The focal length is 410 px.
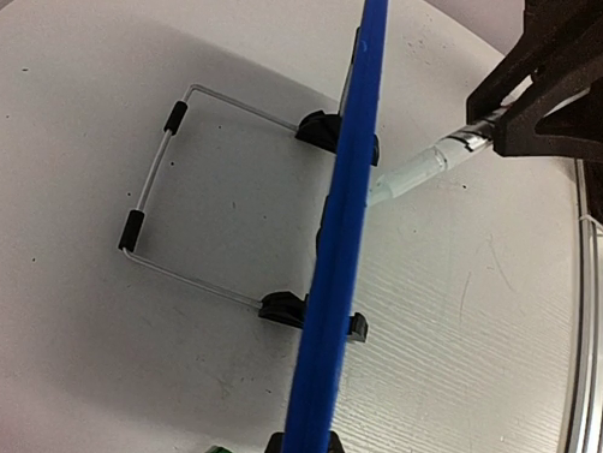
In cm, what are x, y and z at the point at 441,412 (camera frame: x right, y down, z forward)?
(10.7, 14.2, 27.9)

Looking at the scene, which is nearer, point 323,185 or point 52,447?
point 52,447

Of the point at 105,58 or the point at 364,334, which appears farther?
the point at 105,58

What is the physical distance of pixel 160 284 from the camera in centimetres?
25.7

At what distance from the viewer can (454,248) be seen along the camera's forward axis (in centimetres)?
35.1

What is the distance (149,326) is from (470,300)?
261mm

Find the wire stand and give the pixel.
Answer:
(136, 230)

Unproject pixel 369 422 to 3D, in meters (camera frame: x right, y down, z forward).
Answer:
(0.047, 0.136, 0.260)

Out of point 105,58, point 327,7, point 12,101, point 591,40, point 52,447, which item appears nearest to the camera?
point 591,40

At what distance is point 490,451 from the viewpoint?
276 millimetres

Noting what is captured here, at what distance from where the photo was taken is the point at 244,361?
0.830ft

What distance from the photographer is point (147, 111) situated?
0.310 meters

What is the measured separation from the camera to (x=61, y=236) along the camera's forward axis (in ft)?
0.810

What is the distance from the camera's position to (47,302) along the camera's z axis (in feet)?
0.741

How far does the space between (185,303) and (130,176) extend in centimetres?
10.4

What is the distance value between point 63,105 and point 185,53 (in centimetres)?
12.3

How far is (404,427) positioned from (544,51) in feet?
0.834

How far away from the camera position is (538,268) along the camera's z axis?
1.252 ft
